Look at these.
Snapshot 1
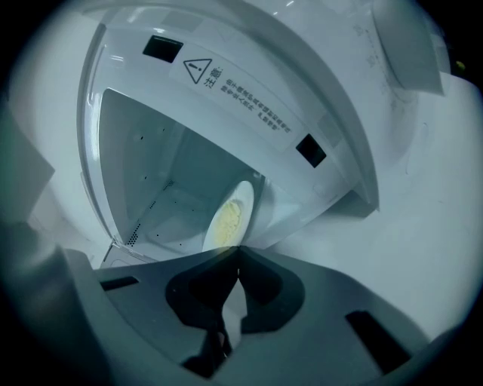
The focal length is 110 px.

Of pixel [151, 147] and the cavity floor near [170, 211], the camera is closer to pixel [151, 147].
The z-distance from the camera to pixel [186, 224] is 33.2 cm.
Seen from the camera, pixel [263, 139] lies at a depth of 6.0 cm.
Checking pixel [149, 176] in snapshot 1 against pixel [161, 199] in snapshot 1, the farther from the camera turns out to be pixel [161, 199] in snapshot 1.
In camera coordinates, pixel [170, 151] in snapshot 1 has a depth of 26.6 cm.
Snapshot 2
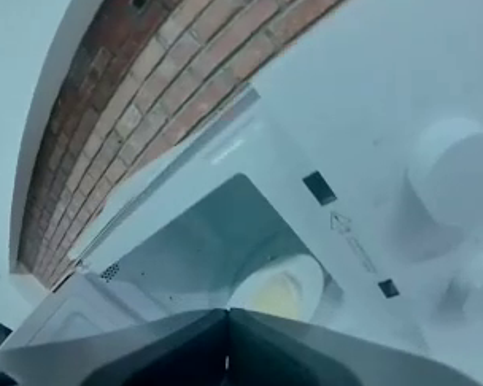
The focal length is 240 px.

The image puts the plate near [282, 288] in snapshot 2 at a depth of 29.8 cm.
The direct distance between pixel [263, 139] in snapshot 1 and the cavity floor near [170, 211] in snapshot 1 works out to 36.8 cm.
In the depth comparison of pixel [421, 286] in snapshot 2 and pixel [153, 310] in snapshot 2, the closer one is pixel [421, 286] in snapshot 2.
